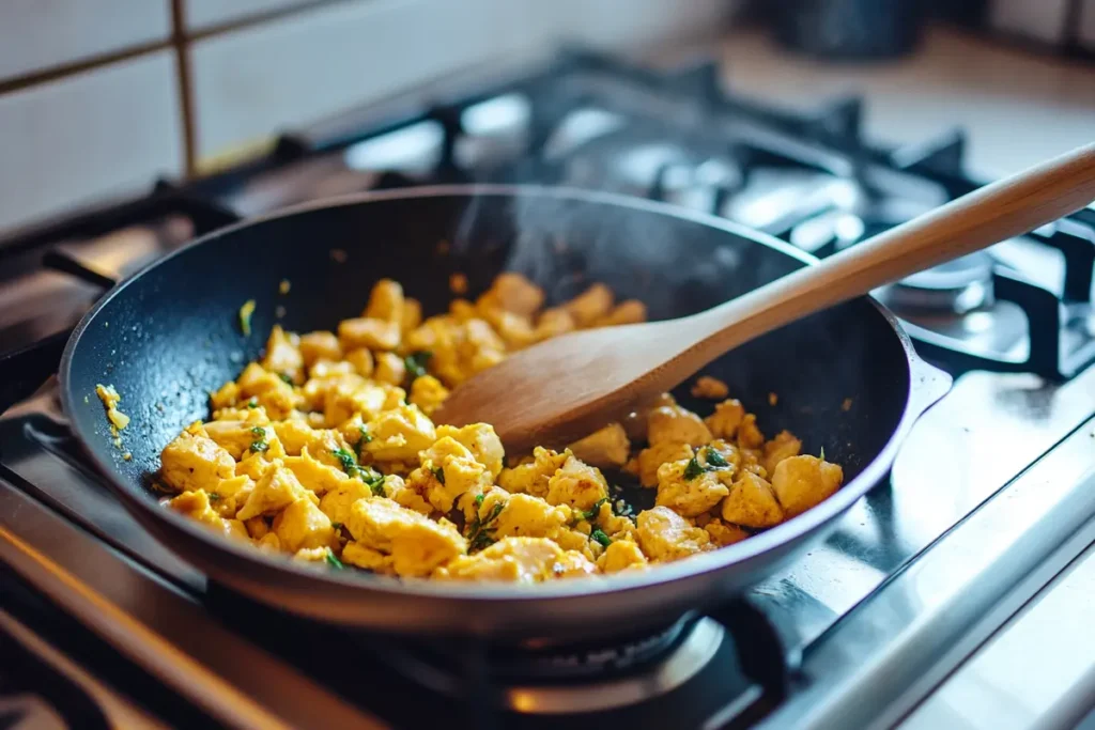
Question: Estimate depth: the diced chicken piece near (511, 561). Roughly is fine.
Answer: Roughly 22 in

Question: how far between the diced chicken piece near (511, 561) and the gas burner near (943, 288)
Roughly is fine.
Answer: Roughly 11 in

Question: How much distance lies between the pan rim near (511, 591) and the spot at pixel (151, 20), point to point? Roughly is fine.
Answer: Roughly 16 in

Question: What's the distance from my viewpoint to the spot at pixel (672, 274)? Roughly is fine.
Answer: Roughly 29 in

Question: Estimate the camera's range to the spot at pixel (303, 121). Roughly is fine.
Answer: Roughly 35 in

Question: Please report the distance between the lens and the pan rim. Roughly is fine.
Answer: Roughly 20 in

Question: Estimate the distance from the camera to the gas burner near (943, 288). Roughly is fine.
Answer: Roughly 29 in

